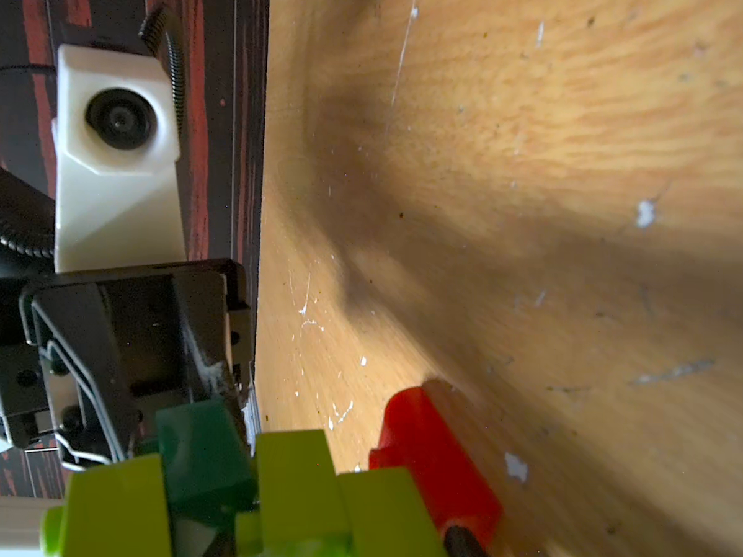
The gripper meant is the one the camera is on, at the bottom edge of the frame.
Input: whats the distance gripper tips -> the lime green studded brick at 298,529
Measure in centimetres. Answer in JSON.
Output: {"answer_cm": 1.5}
